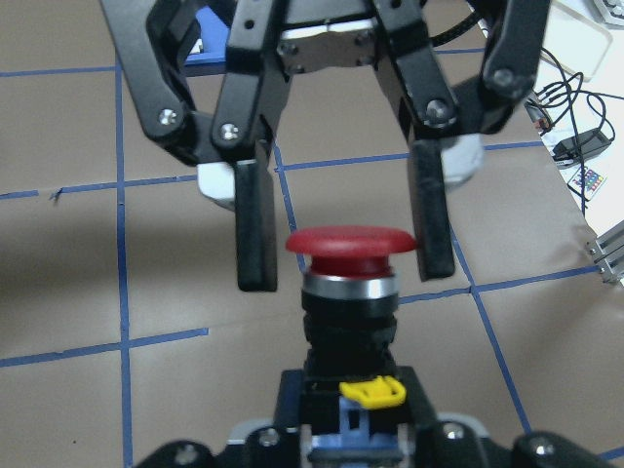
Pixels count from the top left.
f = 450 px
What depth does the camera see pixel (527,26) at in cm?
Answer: approx. 11.9cm
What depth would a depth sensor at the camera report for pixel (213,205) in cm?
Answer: approx. 66.3cm
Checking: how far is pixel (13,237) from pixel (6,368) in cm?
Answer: approx. 17.7cm
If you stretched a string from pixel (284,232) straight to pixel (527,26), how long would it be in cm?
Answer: approx. 54.7cm
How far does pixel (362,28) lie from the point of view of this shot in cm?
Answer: approx. 13.1cm
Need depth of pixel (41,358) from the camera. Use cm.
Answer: approx. 53.8cm
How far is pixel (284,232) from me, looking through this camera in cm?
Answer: approx. 65.5cm
